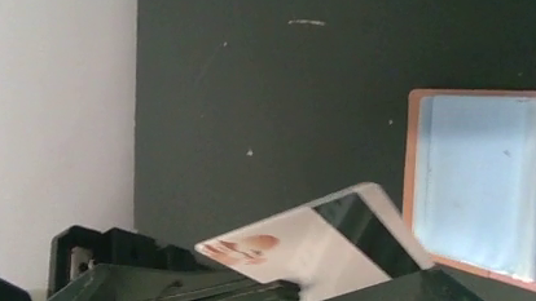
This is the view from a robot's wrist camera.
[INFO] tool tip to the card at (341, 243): 6 centimeters
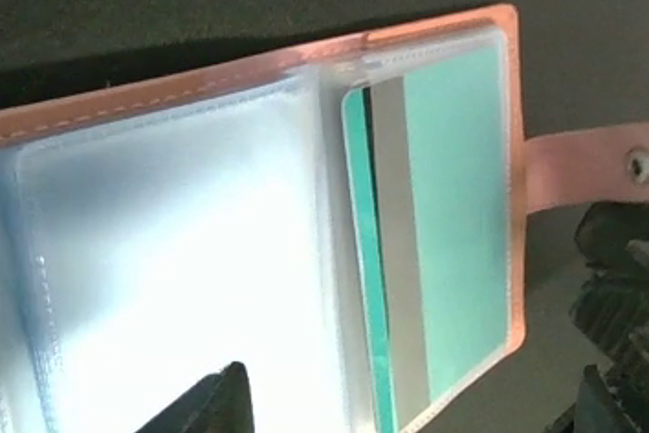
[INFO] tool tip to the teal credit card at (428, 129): 8 centimeters
